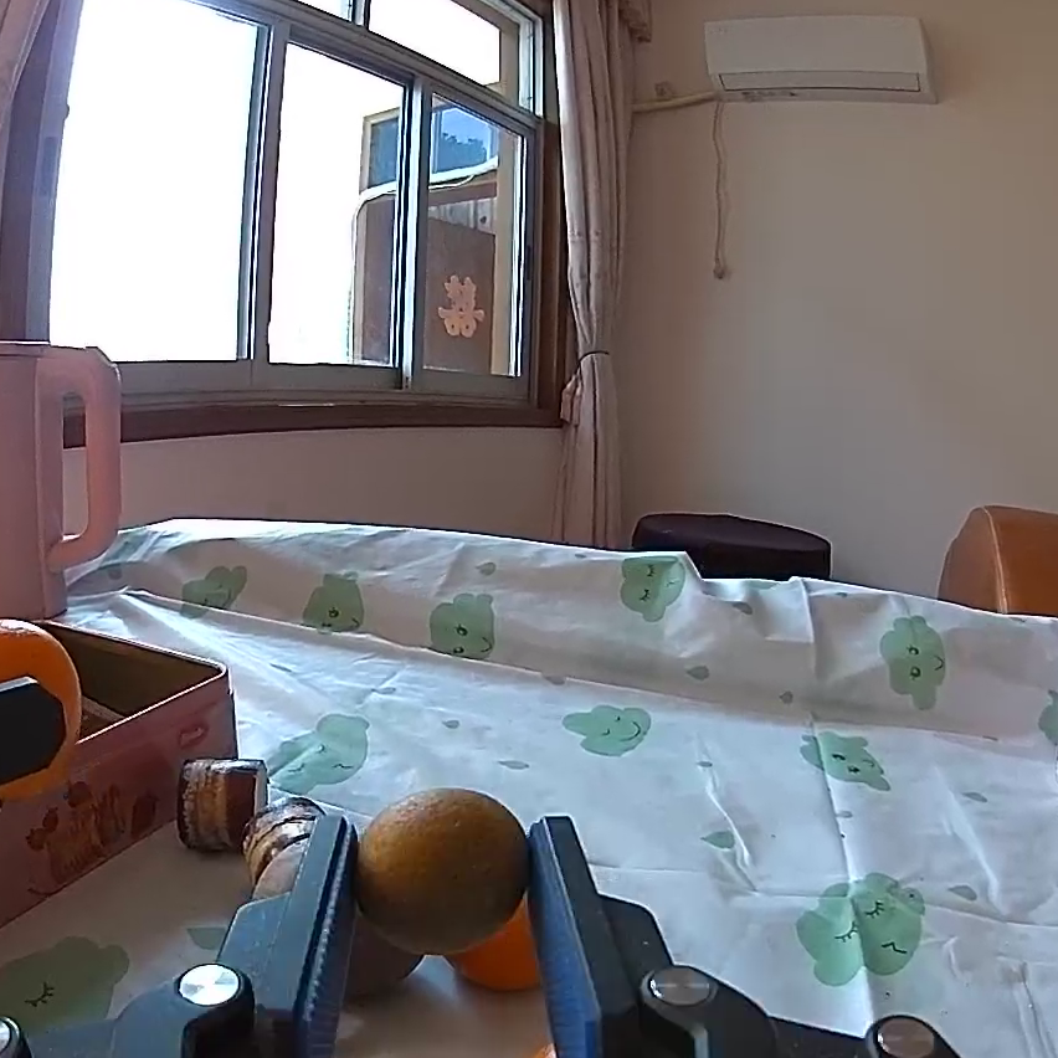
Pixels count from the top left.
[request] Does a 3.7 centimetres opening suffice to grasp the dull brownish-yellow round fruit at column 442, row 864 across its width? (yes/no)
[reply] Yes
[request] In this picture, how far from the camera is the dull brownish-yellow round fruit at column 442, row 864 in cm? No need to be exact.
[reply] Approximately 11 centimetres
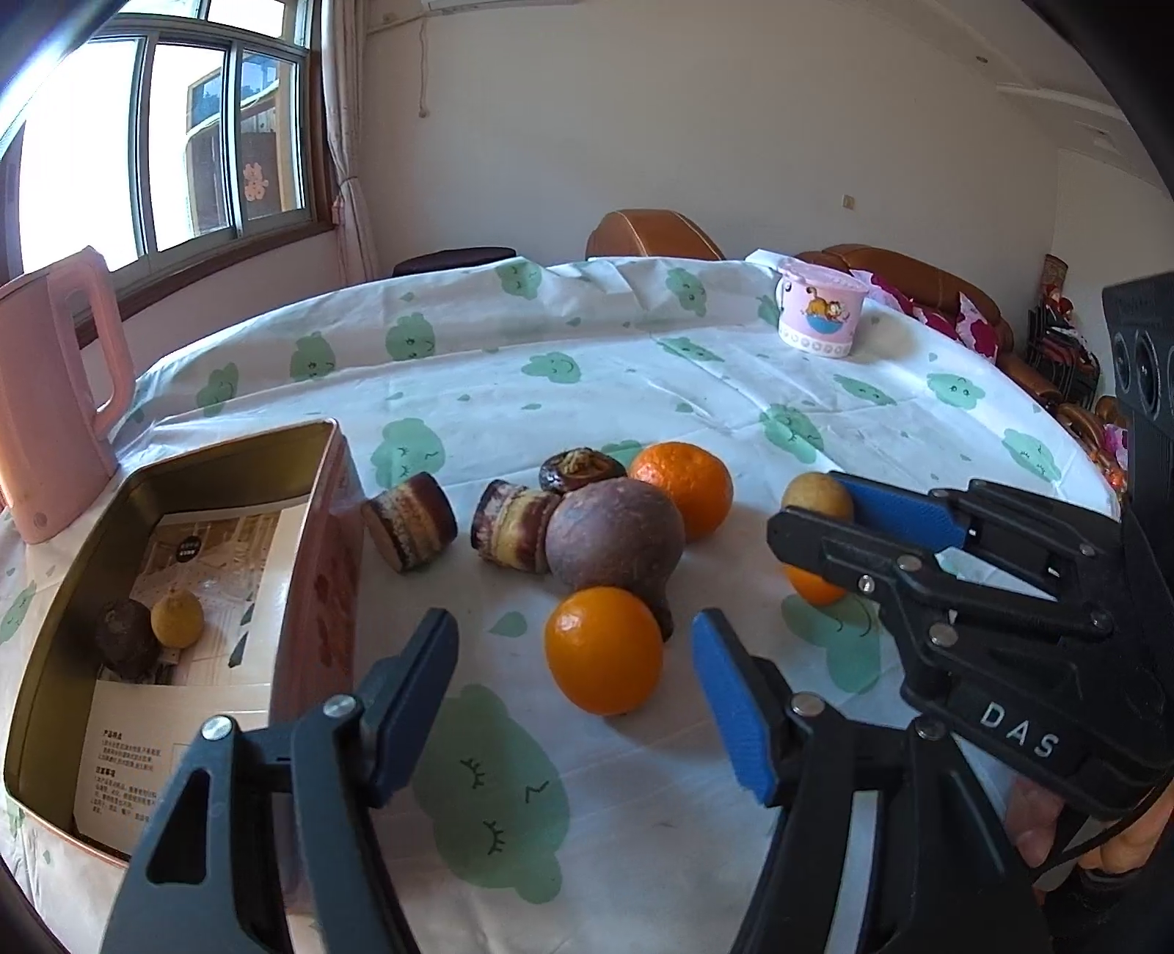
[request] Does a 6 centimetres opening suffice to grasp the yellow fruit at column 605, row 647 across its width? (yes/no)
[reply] Yes
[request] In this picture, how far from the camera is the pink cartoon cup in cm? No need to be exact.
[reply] Approximately 36 centimetres
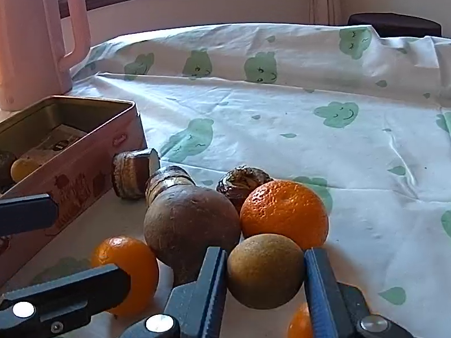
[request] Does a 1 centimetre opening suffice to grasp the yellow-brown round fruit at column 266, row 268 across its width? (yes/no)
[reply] No
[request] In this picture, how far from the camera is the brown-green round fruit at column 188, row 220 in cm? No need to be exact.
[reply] Approximately 15 centimetres
